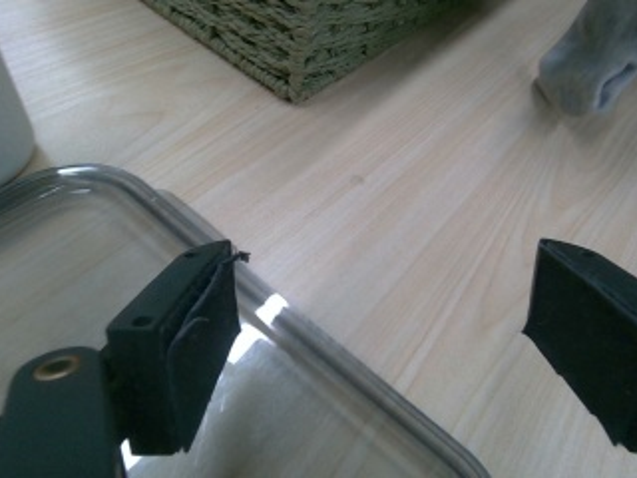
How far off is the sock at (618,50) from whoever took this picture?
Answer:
It's 20.3 centimetres away.
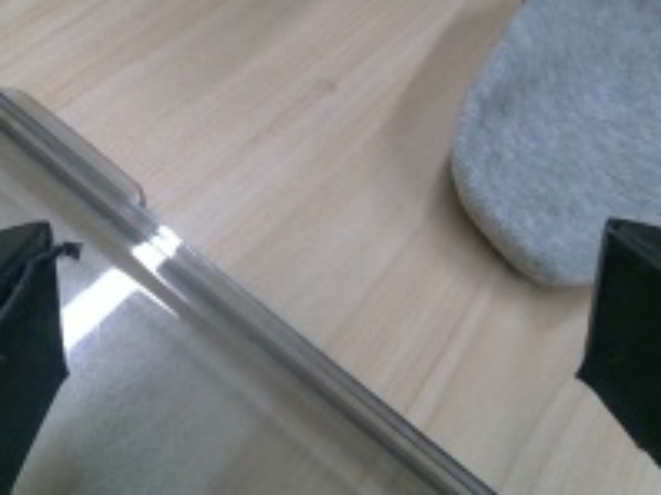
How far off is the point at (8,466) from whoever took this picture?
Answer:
It's 7.8 centimetres away.
